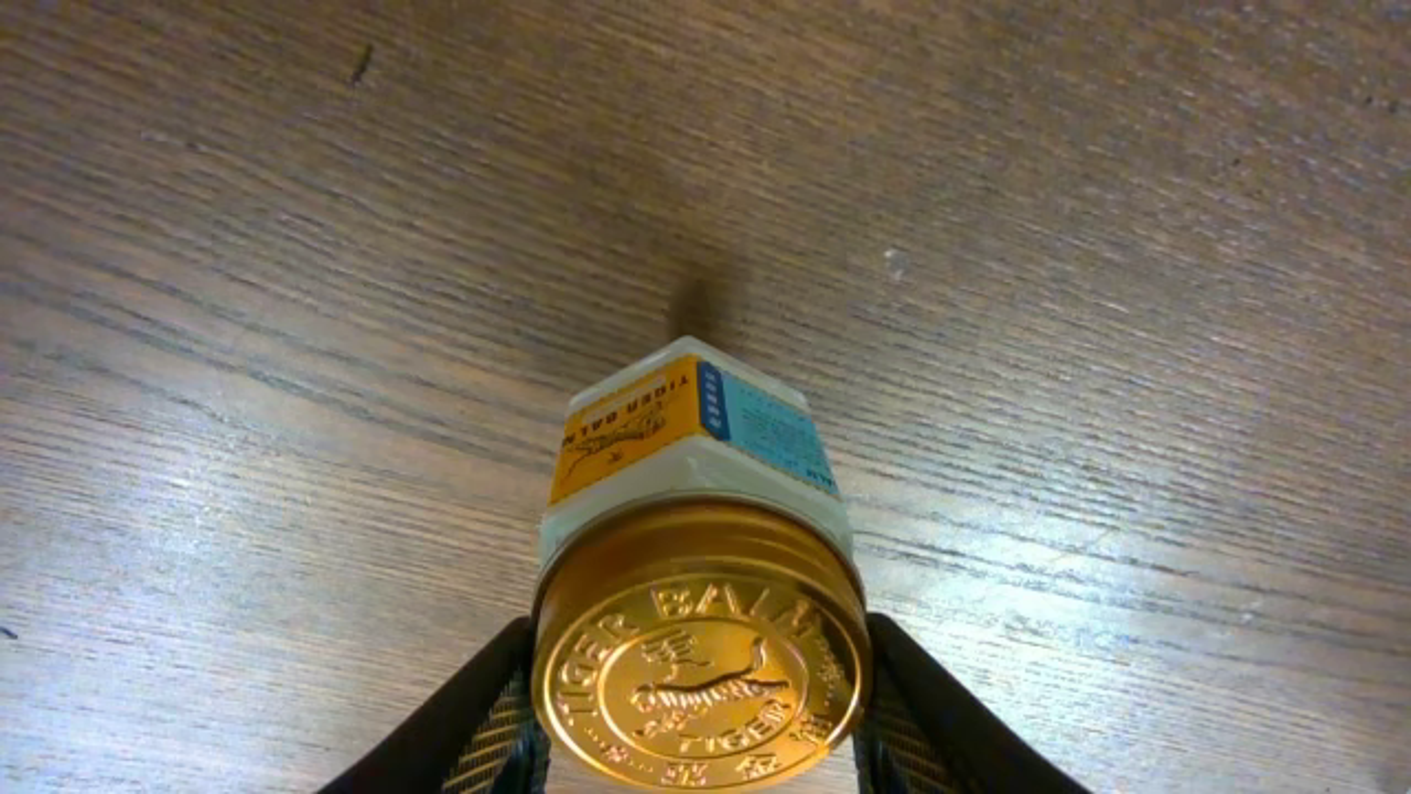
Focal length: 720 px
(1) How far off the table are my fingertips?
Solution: 0.055 m
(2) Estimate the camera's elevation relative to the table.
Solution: 0.127 m
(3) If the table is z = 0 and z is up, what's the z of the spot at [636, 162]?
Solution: 0.000 m
